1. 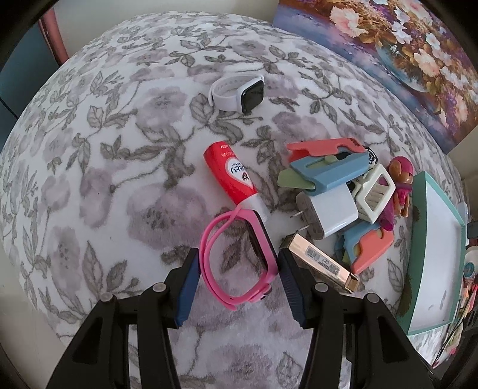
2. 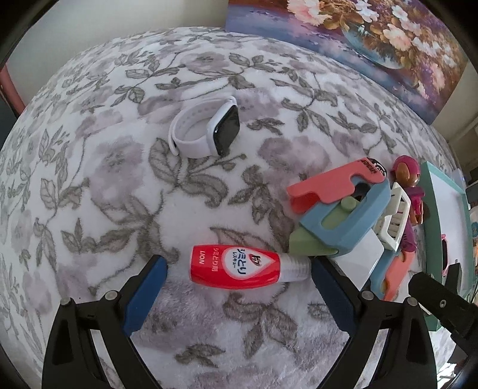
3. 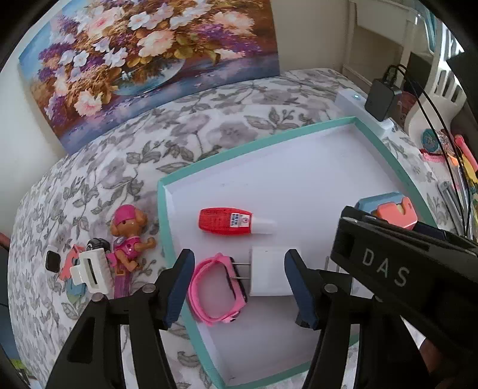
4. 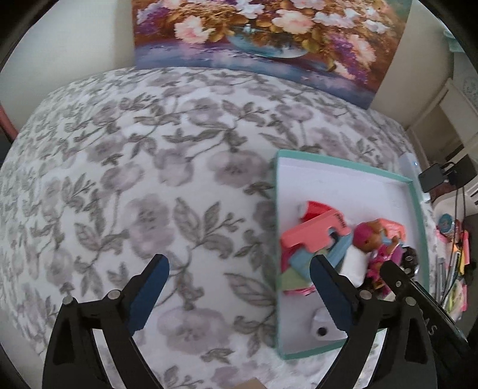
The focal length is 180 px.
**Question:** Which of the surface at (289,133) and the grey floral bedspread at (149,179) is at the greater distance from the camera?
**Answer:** The surface at (289,133) is deeper.

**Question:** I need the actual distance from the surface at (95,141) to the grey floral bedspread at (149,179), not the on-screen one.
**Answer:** That's roughly 14.9 centimeters.

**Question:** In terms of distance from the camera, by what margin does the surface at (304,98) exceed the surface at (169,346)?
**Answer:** The gap is 16.4 centimeters.

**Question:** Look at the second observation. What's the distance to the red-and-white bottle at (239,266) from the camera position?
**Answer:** Approximately 9.7 centimeters.

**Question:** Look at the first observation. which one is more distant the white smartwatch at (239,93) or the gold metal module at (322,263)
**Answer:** the white smartwatch

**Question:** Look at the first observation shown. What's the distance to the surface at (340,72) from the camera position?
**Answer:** Maybe 23.0 centimeters.

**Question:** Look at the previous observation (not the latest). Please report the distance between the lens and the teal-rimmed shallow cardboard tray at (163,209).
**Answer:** The teal-rimmed shallow cardboard tray at (163,209) sits about 18.5 centimeters away.

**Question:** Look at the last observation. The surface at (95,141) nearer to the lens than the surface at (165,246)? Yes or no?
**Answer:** no

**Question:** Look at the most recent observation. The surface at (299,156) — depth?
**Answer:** 21.5 centimeters or so.

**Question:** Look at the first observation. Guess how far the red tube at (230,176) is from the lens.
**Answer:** Roughly 13.5 centimeters.

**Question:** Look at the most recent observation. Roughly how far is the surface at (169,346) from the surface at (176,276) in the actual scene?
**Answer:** About 8.3 centimeters apart.

